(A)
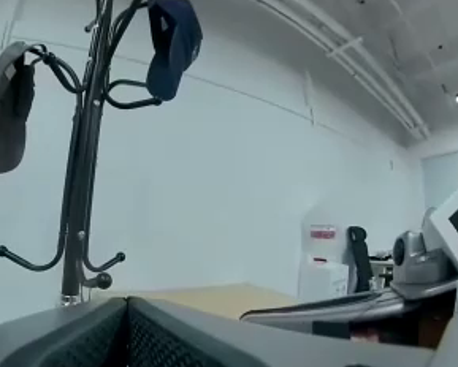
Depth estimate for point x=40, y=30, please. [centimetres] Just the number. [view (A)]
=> 100.5
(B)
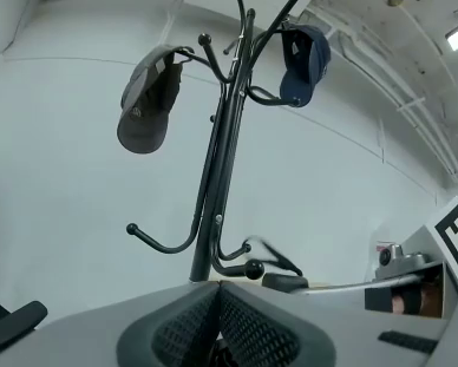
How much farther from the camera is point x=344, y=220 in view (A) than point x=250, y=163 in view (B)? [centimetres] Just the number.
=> 147.4
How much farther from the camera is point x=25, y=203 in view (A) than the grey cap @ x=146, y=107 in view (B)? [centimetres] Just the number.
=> 46.9
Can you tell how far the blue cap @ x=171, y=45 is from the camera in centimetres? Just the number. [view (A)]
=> 45.5
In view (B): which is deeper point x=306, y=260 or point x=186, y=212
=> point x=306, y=260
